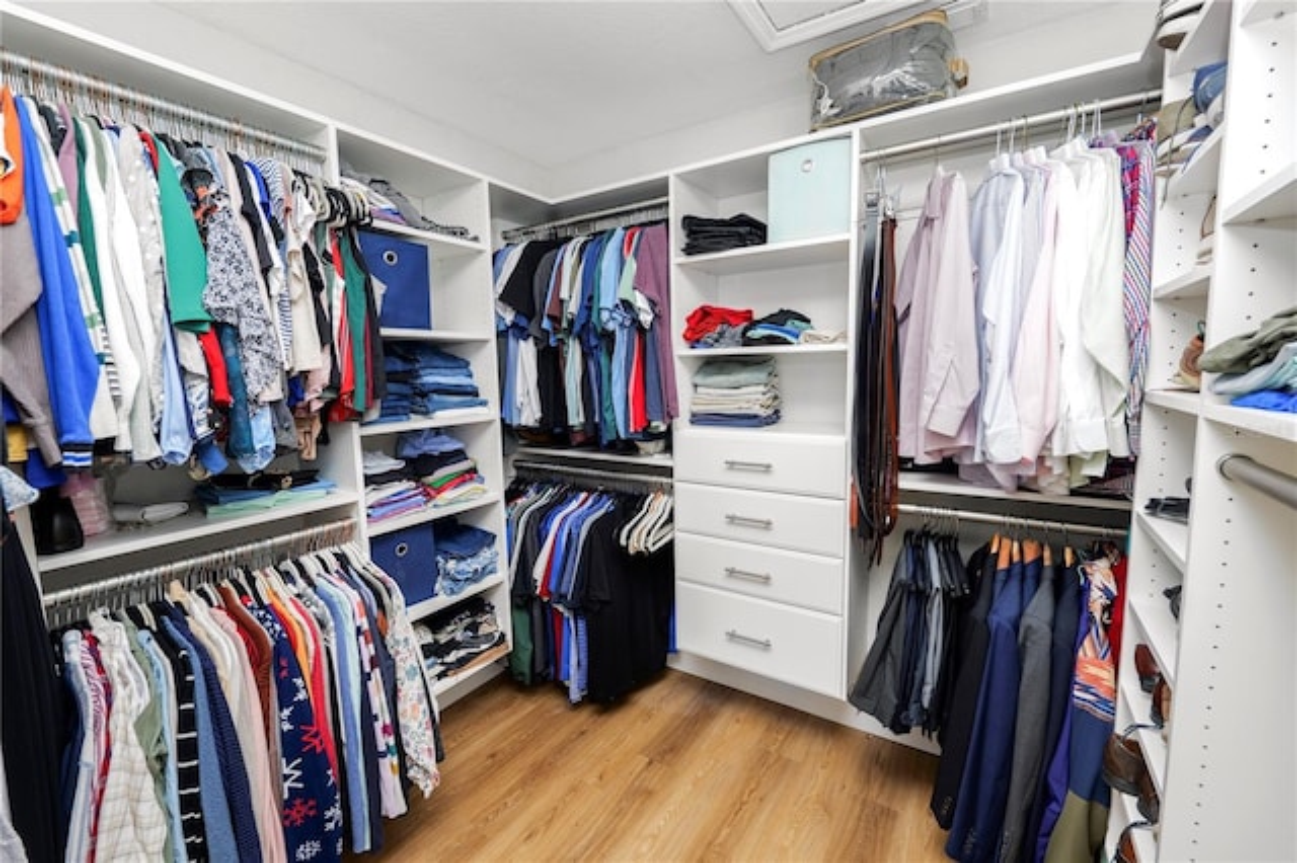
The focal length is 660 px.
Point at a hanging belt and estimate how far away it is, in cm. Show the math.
Position in the image: (876, 387)
Opposite edges: (876, 201), (876, 558)
Size in the image = 558 - 201 = 357 px
Actual size ≈ 107.8 cm
Depth = focal length · actual size / size in the image = 660 · 107.8 / 357 = 199.3 cm
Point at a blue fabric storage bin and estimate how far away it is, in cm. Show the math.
Position in the image: (809, 191)
Opposite edges: (783, 242), (835, 138)
Size in the image = √((835 - 783)² + (242 - 138)²) = 116 px
Actual size ≈ 36.5 cm
Depth = focal length · actual size / size in the image = 660 · 36.5 / 116 = 207.7 cm
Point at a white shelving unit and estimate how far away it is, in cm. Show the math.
Position in the image: (769, 468)
Opposite edges: (756, 152), (769, 679)
Size in the image = √((769 - 756)² + (679 - 152)²) = 527 px
Actual size ≈ 182.2 cm
Depth = focal length · actual size / size in the image = 660 · 182.2 / 527 = 228.2 cm
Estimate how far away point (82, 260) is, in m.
1.359
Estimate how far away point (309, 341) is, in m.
1.710
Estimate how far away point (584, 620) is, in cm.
240.5
